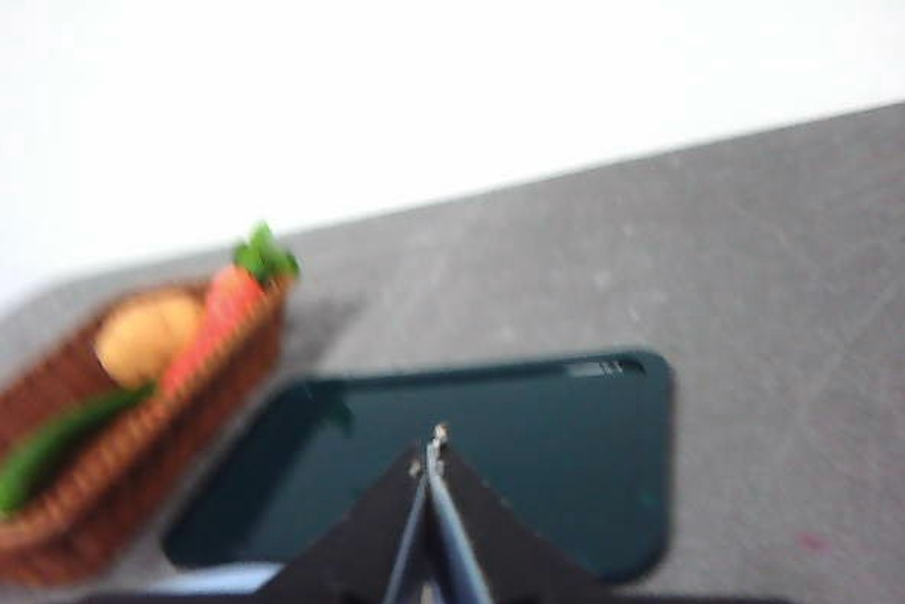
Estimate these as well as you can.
What about the brown woven wicker basket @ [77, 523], within 20 centimetres of the jaw tips? Write 1 for yes and 0 for no. Answer: 0
What about the slender glossy green pepper @ [37, 457], within 60 centimetres of the jaw tips? Write 1 for yes and 0 for no. Answer: 1
